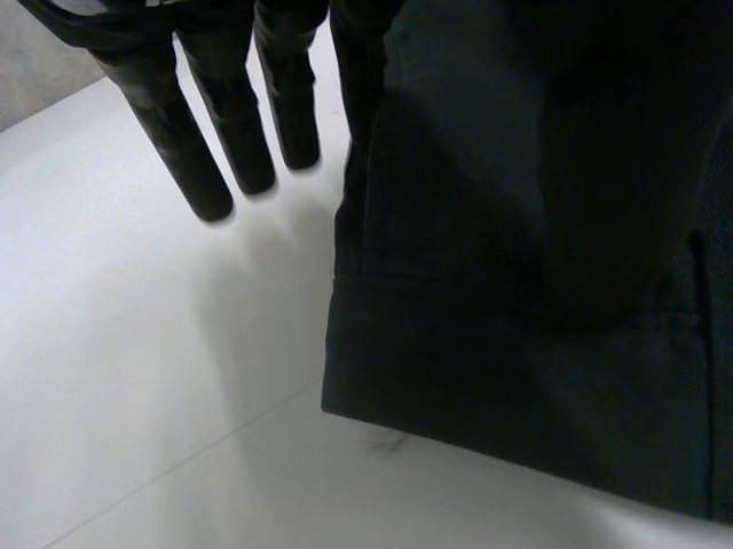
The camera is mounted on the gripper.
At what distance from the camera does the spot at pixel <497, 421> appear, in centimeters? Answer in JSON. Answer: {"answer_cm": 18.4}
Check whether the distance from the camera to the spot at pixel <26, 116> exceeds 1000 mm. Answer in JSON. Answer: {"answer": false}
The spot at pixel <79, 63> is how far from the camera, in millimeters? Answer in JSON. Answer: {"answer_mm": 511}
